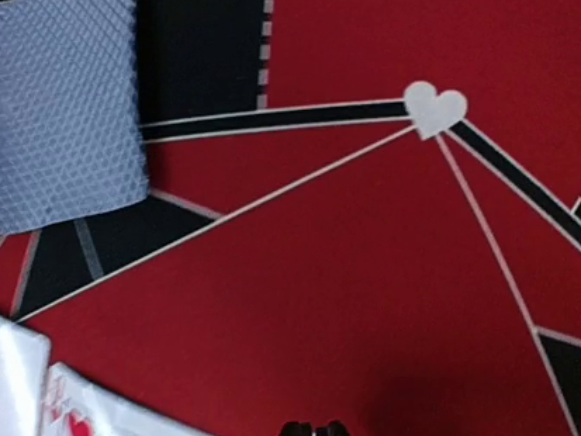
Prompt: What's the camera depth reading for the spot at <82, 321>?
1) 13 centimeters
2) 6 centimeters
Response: 1) 13 centimeters

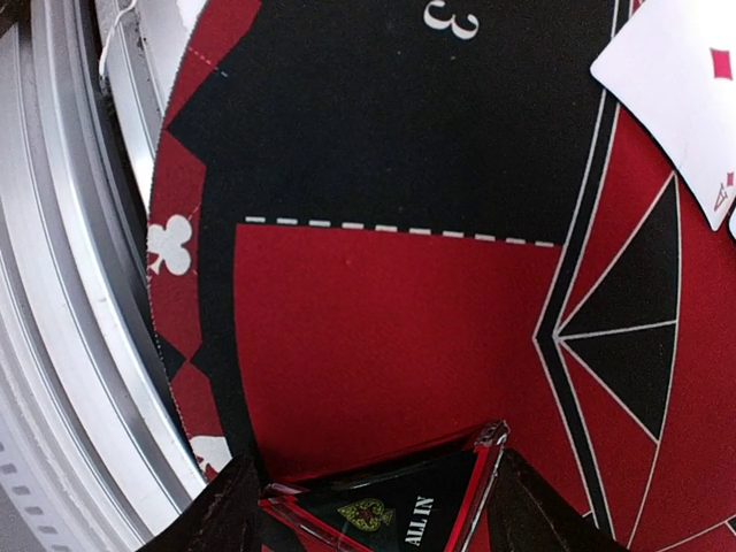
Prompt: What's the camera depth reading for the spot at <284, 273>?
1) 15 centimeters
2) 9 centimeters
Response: 2) 9 centimeters

